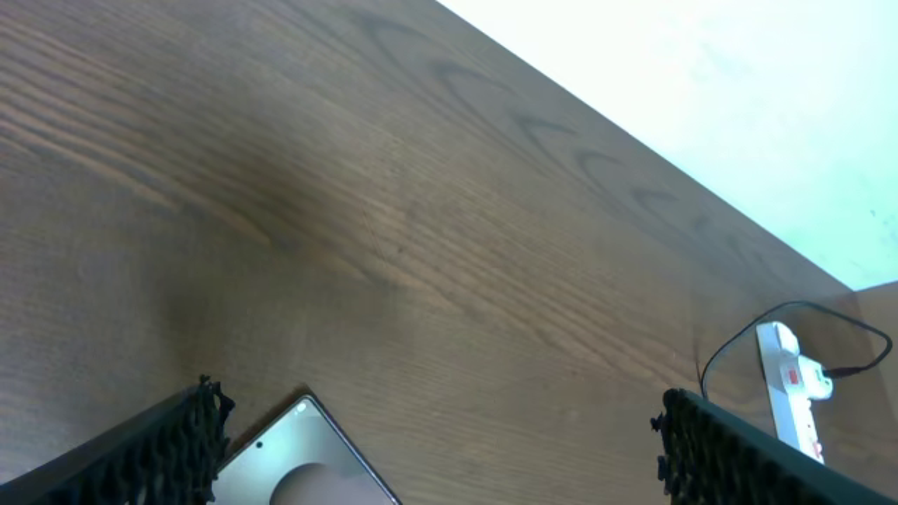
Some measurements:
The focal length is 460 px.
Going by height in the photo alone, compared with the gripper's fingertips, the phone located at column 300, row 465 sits lower.
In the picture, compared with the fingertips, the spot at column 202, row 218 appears higher.
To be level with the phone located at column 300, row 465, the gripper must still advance 12.1cm.
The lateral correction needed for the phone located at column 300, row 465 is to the left.
